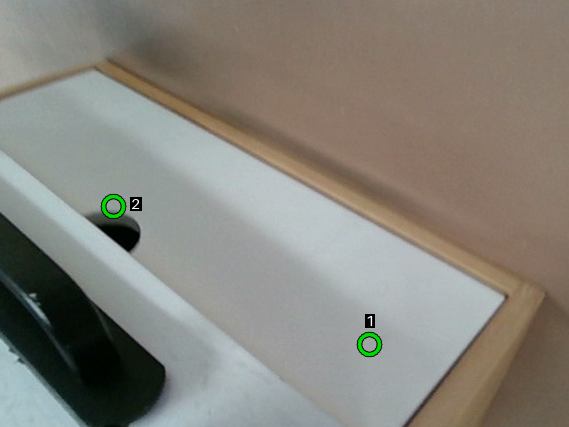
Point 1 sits 19.2 centimetres from the camera.
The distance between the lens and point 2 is 25.1 centimetres.
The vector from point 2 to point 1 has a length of 13.7 centimetres.
